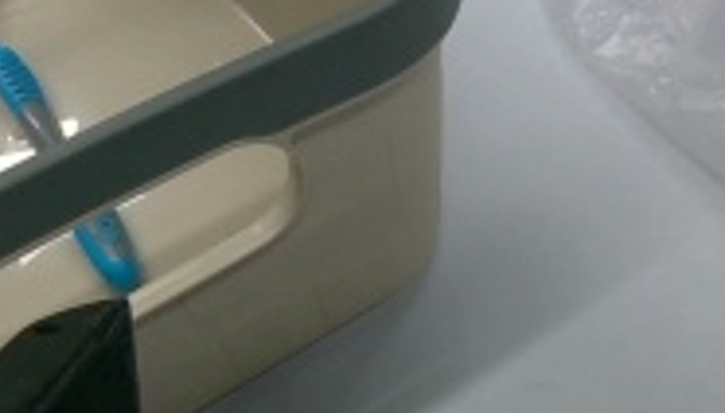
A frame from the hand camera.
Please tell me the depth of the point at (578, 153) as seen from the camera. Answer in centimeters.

24.1 centimeters

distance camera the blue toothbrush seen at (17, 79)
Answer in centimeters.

27.9 centimeters

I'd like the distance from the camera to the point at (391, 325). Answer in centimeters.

21.1 centimeters

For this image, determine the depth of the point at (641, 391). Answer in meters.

0.188 meters

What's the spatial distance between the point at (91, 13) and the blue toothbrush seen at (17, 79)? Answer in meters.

0.054 meters

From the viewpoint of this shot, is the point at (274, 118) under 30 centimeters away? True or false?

True

